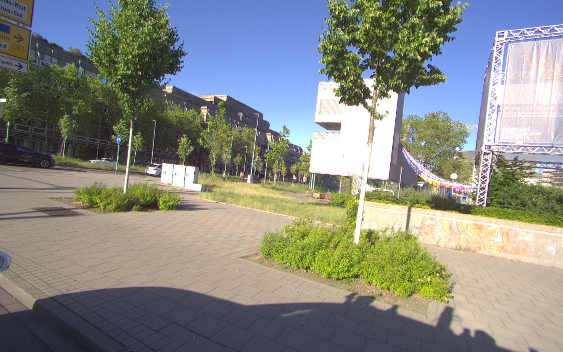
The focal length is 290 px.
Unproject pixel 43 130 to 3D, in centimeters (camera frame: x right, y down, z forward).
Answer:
(-4662, -995, 5639)

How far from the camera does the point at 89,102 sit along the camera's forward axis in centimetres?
5207

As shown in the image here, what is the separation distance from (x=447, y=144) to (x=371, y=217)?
208 feet

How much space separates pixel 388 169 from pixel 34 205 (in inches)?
1181

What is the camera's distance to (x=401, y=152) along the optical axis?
122ft

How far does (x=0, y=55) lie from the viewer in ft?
29.6

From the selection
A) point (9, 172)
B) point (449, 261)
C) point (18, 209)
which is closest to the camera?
point (449, 261)

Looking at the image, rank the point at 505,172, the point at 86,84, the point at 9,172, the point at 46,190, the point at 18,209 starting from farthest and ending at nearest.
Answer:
the point at 86,84 → the point at 9,172 → the point at 505,172 → the point at 46,190 → the point at 18,209

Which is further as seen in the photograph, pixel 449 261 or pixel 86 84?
pixel 86 84

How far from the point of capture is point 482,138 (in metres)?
14.5

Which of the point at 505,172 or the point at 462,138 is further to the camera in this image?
the point at 462,138

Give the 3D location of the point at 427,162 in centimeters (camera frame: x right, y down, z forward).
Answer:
(3339, -469, 6688)

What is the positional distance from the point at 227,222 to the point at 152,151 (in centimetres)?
7965

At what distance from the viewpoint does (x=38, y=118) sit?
5554cm

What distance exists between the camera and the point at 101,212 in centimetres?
740

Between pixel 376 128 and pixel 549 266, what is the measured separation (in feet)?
18.3

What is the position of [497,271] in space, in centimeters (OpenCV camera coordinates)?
(436, 171, 588)

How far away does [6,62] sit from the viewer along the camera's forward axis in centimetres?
901

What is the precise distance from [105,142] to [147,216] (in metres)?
71.2

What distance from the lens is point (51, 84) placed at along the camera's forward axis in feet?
160

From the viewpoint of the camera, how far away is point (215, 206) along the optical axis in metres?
10.9

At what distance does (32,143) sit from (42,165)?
48.2 meters

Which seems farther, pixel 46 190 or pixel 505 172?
pixel 505 172
